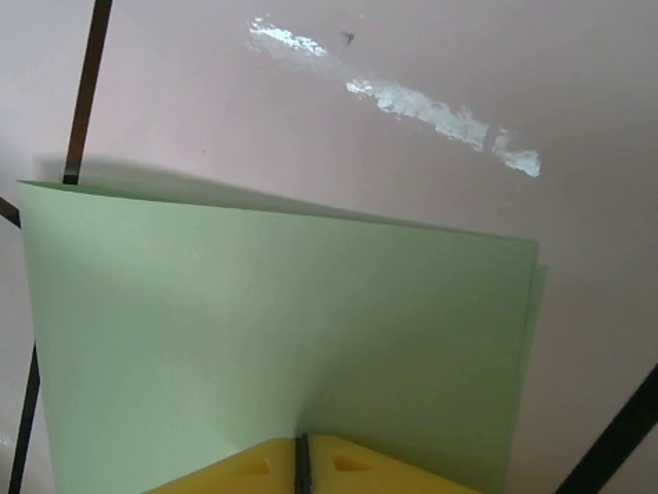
**Question:** What depth does the camera see the spot at <482, 186> at? (Unit: centimeters) Just the number.
**Answer:** 7.2

**Question:** How far into the scene is the spot at <628, 292>, counting from the camera? (Unit: centimeters) Just the number.
**Answer:** 6.8

**Question:** Which one is farther, camera-wise: the spot at <509, 421> or the spot at <129, 301>?
**Answer:** spot at <129, 301>

**Question:** Report the depth value at the spot at <558, 224>. (Unit: centimeters) Just the number.
**Answer:** 7.0

**Question:** How far away does the spot at <273, 126> sit from the point where this was shot? (Unit: centimeters) Just the number.
**Answer:** 8.3

**Question:** Estimate how far from the lens the spot at <524, 354> is. (Unit: centimeters) Just the number.
**Answer:** 7.4

**Question:** How far is the spot at <273, 126> from the spot at <509, 421>? (Unit: centimeters) Just the number.
**Answer:** 5.4

